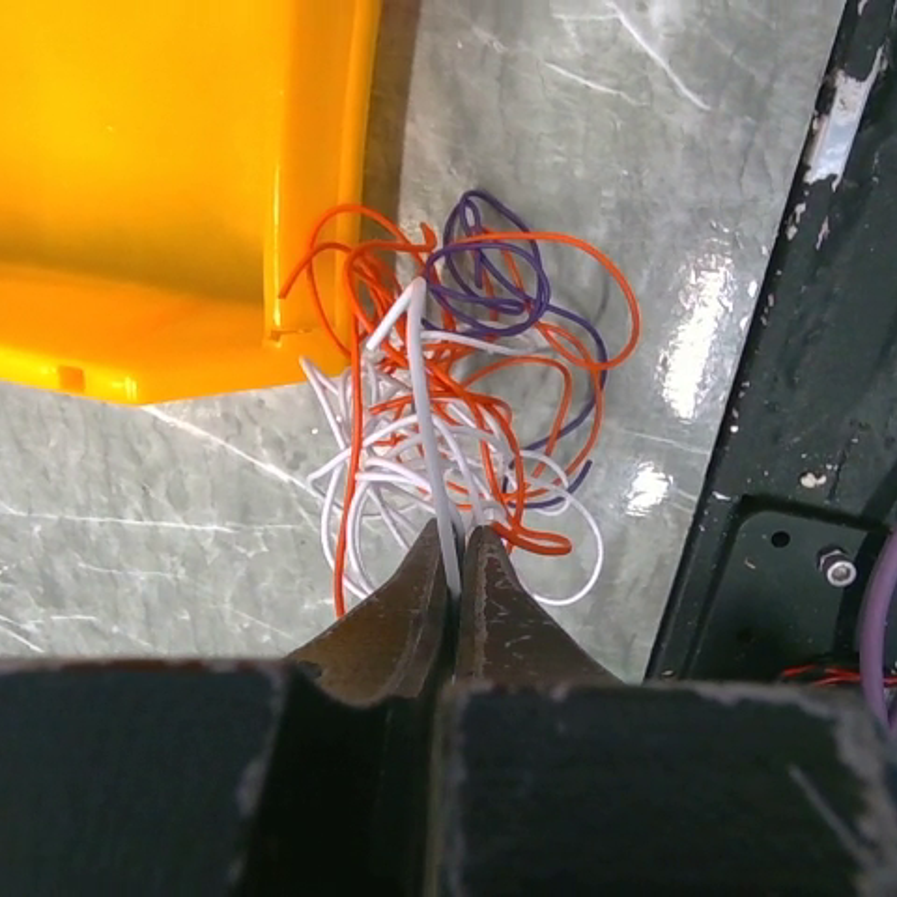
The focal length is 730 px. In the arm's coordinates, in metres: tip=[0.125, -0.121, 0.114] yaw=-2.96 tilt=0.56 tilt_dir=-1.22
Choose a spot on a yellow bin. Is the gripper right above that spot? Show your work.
Yellow bin: pixel (124, 167)
Spot straight below the gripper: (517, 401)
Gap right in the picture ≈ -0.128 m
Gap up in the picture ≈ 0.075 m
Picture right, in the arm's axes = (cos(yaw), sin(yaw)) = (cos(-2.96), sin(-2.96)) = (-0.984, -0.181)
Picture up, in the arm's axes = (-sin(yaw), cos(yaw)) = (0.181, -0.984)
Move = gap right · picture right + gap up · picture up = -0.128 · (-0.984, -0.181) + 0.075 · (0.181, -0.984) = (0.140, -0.051) m
Target = tip + move = (0.125, -0.121) + (0.140, -0.051) = (0.265, -0.172) m
Distance to move = √(0.140² + (-0.051)²) = 0.149 m
Lined up (within 0.02 m)? 0.149 ≥ 0.02, so no
